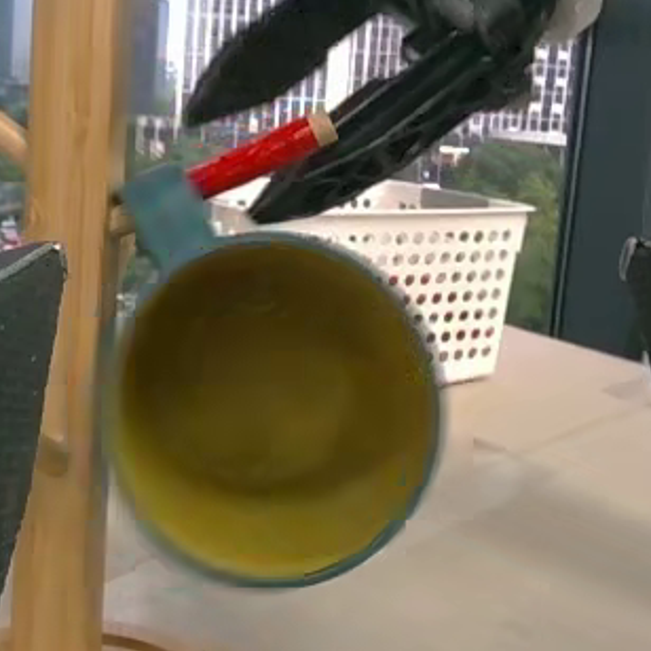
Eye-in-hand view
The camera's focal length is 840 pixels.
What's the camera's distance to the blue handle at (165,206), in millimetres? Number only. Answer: 209
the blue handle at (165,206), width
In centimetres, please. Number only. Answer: 1.9
